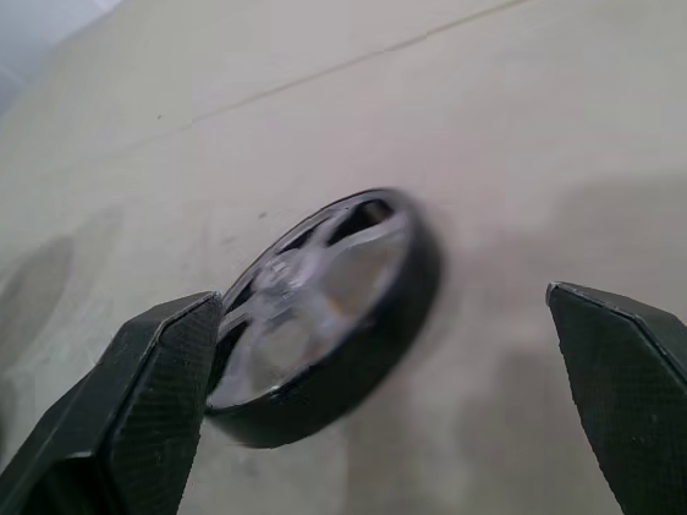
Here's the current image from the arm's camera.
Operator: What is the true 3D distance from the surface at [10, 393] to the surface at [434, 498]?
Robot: 10.4 inches
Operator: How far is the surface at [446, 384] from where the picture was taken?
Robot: 5.2 inches
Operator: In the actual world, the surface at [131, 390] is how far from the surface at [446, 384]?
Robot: 3.6 inches
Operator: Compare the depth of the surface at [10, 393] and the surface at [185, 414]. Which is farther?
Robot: The surface at [10, 393]
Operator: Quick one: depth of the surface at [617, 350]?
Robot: 3.0 inches
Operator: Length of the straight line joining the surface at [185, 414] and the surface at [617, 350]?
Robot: 2.8 inches
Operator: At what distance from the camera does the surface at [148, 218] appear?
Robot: 11.7 inches
